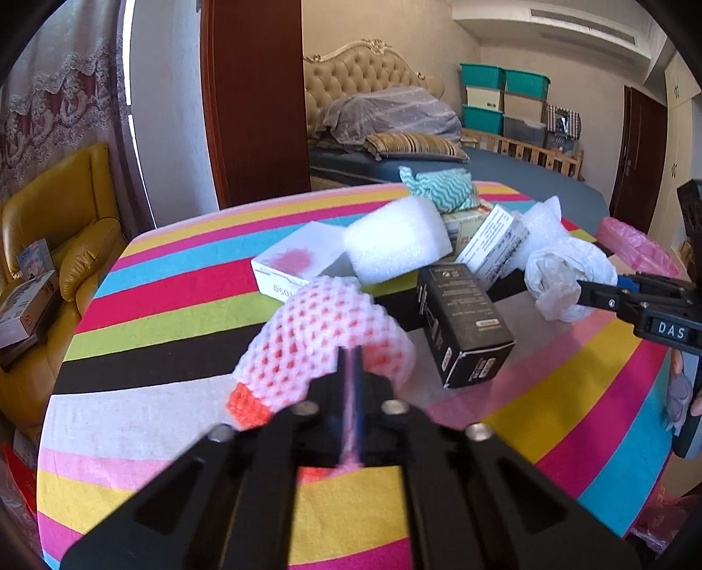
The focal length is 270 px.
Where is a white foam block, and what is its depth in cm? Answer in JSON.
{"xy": [395, 246], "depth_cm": 19.6}
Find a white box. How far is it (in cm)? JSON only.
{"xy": [299, 263], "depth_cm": 21.6}
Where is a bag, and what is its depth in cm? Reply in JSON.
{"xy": [566, 276], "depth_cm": 15.3}
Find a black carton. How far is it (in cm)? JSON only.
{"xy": [465, 325], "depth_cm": 15.0}
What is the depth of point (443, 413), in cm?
14.6
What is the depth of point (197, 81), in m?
0.484
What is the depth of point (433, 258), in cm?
19.6
